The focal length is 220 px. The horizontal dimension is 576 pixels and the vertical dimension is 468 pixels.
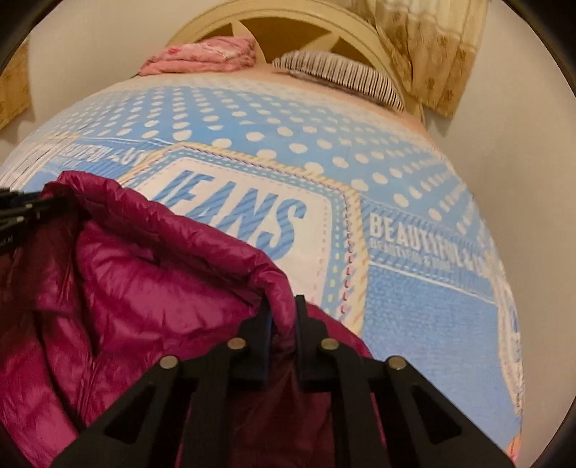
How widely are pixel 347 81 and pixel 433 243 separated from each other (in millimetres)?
894

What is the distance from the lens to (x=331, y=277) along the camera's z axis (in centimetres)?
20.1

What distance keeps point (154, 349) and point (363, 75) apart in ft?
3.757

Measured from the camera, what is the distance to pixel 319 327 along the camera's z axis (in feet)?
0.288

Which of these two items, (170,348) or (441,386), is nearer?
(170,348)

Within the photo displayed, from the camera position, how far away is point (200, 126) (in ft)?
1.111

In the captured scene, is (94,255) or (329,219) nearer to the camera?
(94,255)

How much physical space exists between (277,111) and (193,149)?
0.825 feet

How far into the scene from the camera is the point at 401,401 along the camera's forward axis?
0.148 ft

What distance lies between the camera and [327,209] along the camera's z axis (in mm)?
259

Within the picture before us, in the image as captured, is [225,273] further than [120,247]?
No

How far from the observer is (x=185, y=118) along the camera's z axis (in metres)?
0.359

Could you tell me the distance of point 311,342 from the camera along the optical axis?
79mm

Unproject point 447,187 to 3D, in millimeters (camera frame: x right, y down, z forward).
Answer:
(395, -139, 402)

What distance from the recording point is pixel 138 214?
0.402 ft

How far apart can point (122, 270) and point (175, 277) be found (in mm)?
49

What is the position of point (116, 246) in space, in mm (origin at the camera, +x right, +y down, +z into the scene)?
(-139, 0, 149)

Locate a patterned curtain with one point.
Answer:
[432,47]
